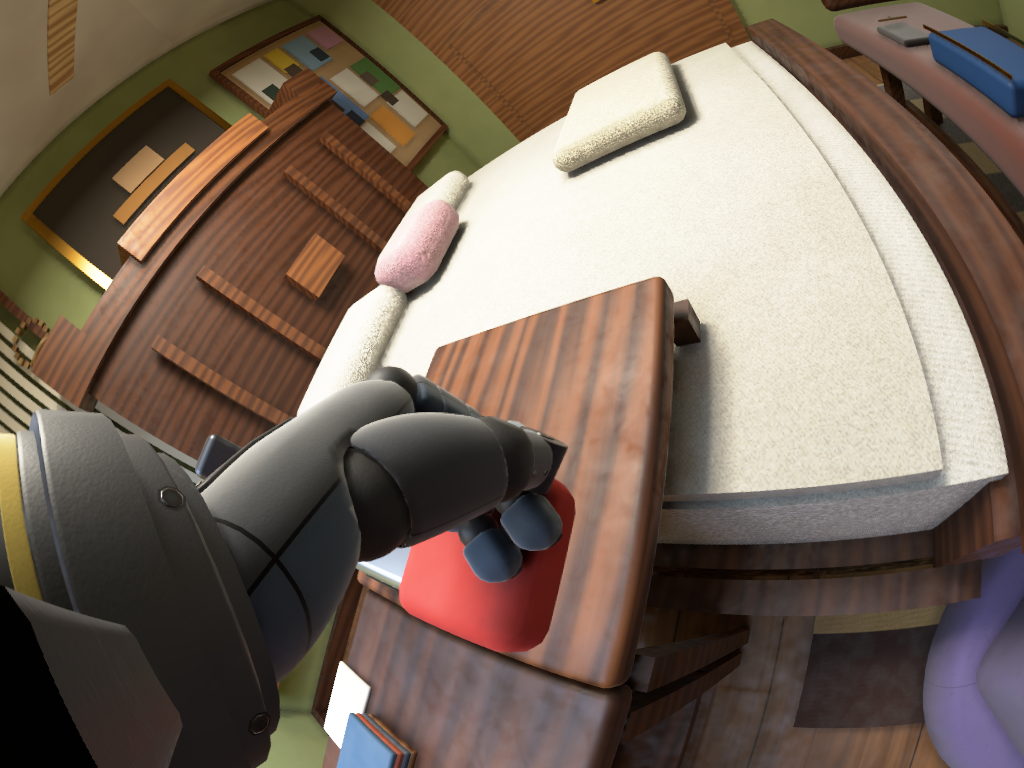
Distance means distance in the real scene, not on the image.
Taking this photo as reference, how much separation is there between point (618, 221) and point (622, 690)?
78.6cm

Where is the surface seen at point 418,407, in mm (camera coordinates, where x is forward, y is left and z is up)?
(116, 28, -7)

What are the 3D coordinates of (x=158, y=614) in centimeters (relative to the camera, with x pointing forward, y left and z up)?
(2.2, 3.3, -2.2)

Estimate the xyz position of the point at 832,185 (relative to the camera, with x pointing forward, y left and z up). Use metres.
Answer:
(0.426, -0.511, 0.316)

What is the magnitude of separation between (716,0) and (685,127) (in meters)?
1.84

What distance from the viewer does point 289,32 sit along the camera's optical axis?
163.7 centimetres

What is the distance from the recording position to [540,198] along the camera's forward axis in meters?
1.06

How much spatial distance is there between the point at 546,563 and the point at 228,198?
5.896ft

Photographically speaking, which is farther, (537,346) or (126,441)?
(537,346)

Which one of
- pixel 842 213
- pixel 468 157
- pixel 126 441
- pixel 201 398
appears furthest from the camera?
pixel 468 157

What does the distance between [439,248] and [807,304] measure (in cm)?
108.6

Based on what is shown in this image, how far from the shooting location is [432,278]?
1.29 metres

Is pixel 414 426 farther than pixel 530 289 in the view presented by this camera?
No

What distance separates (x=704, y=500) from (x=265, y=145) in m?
1.99

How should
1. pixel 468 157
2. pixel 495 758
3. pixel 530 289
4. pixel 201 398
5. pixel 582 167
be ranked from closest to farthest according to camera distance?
1. pixel 495 758
2. pixel 530 289
3. pixel 582 167
4. pixel 201 398
5. pixel 468 157

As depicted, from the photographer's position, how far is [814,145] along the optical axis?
512mm

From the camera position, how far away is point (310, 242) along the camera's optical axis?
4.681 feet

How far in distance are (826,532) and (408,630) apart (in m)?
0.60

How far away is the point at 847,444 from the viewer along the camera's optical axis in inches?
11.71

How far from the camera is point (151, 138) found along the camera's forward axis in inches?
42.86

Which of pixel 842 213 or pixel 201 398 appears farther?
pixel 201 398

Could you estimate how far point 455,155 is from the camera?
9.207 feet

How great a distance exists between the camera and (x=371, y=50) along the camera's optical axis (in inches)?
83.25
